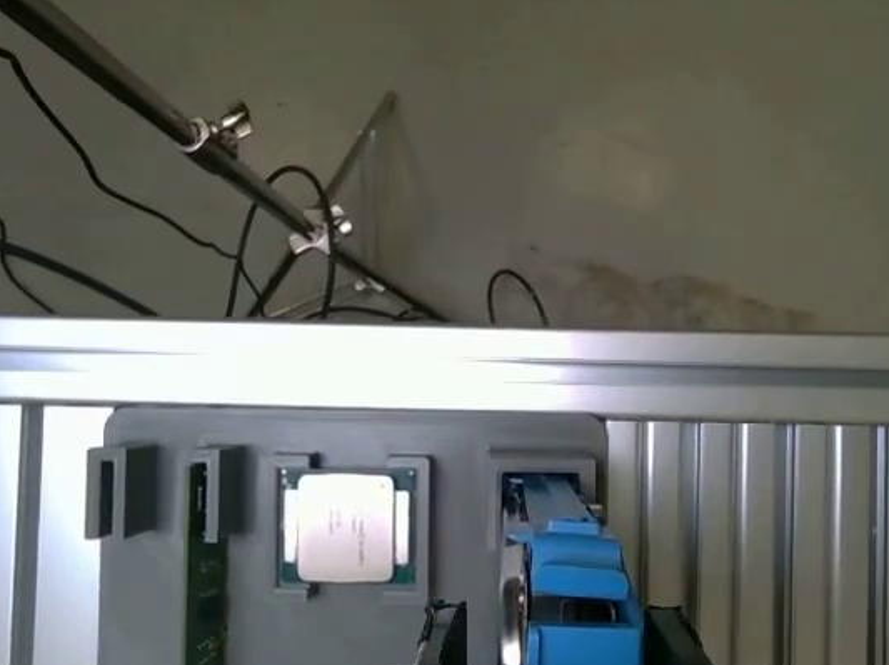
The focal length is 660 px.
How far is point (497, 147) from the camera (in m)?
1.141
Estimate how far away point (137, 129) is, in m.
1.147
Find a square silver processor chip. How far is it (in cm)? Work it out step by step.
Position in the image: (346, 510)
Opposite edges: (346, 474), (346, 582)
Apparent span = 582 - 474 = 108 px
Real span ~ 4.2 cm
Distance = focal length * real span / apparent span = 660 * 4.2 / 108 = 25.7 cm
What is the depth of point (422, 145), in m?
1.138
